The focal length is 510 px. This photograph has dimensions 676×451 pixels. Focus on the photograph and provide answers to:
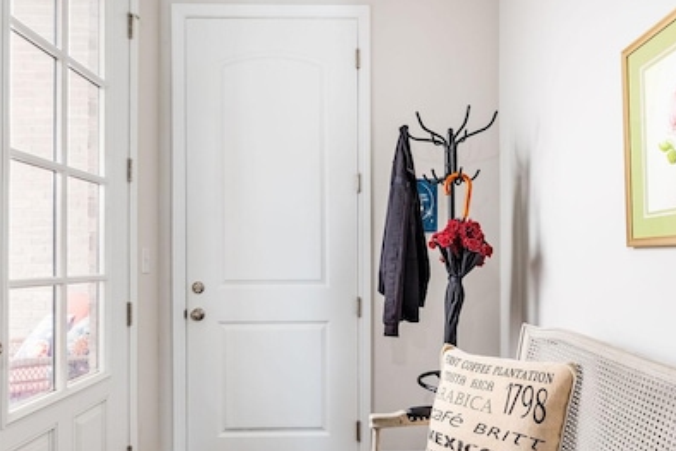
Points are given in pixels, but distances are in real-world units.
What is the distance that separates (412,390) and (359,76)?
5.29 feet

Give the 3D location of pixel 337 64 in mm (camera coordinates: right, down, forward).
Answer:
(7, -804, 2655)

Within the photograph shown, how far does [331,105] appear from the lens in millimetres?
2642

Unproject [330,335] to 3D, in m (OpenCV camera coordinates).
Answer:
(-0.03, 0.56, 2.56)

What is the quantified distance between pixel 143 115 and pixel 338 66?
967mm

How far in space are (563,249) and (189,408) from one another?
1.93 meters

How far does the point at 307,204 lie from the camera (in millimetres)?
2606

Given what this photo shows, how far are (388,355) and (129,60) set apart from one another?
1818mm

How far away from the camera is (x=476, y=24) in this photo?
263 cm

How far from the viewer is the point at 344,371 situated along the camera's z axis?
100 inches

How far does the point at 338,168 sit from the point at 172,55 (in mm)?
997

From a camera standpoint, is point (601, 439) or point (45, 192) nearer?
point (601, 439)

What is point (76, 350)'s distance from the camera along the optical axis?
1928 millimetres

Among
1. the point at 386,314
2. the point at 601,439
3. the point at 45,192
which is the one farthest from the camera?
the point at 386,314

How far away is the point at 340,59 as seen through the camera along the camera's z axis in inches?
105

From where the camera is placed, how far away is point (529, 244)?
218 centimetres

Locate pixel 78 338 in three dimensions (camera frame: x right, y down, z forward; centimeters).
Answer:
(-95, 42, 194)

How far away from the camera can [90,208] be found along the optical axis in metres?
2.06

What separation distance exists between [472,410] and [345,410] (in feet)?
4.36

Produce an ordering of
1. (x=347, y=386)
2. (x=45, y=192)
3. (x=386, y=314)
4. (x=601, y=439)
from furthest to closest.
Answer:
(x=347, y=386), (x=386, y=314), (x=45, y=192), (x=601, y=439)

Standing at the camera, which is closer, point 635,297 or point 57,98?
point 635,297

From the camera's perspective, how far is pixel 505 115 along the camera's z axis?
2523 mm

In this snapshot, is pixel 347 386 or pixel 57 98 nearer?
pixel 57 98
